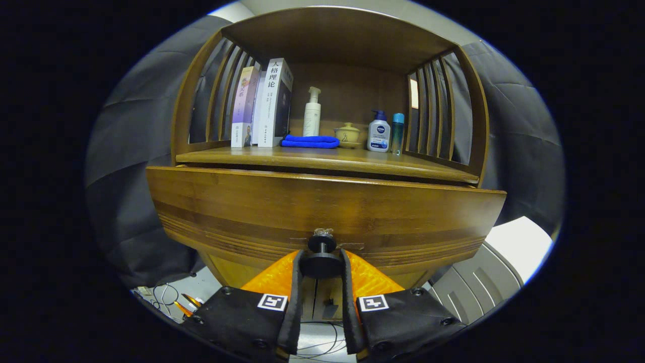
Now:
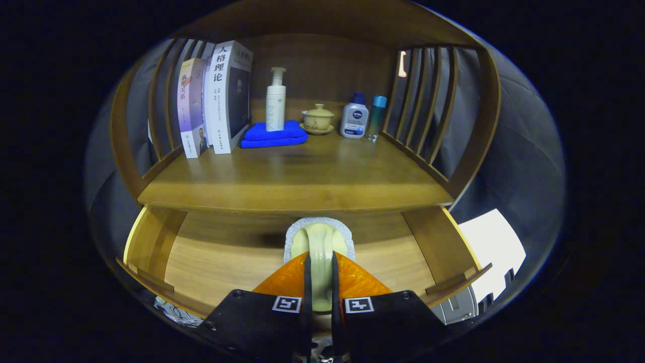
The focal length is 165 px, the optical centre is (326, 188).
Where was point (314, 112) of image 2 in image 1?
[344, 127]
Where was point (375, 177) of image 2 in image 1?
[400, 161]
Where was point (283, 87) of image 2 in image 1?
[318, 105]
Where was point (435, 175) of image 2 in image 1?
[455, 165]
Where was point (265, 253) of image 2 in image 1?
hidden
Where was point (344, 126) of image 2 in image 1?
[371, 140]
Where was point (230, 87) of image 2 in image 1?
[279, 95]
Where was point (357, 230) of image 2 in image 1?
hidden
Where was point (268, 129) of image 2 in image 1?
[305, 136]
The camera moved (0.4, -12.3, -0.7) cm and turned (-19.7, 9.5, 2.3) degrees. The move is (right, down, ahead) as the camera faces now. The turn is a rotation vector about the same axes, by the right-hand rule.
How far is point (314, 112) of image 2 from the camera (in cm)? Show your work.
Match in image 1: (344, 127)
Lens distortion: too large to triangulate
Estimated depth ≈ 34.3 cm
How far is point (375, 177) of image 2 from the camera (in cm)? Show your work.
Match in image 1: (400, 161)
Lens distortion: too large to triangulate
Estimated depth ≈ 24.6 cm
